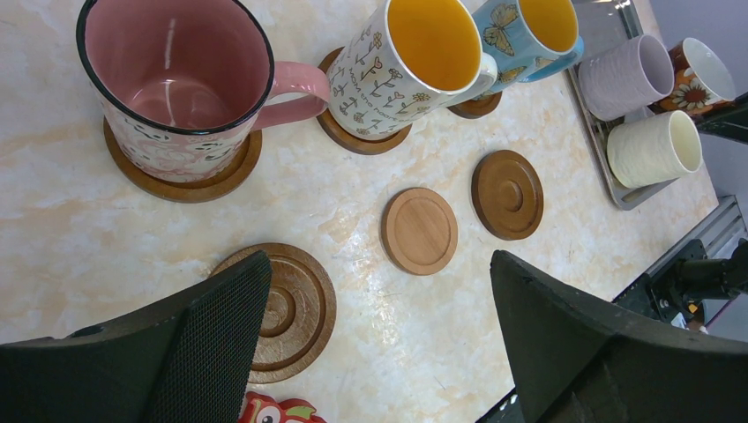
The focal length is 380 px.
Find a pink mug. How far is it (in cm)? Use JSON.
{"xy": [183, 70], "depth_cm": 27.3}
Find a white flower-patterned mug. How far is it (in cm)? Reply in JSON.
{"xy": [380, 92], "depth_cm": 28.3}
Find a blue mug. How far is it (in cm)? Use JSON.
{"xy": [515, 22], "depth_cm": 33.3}
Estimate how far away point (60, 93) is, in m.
0.264
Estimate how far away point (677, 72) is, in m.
0.546
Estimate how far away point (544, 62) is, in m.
0.360
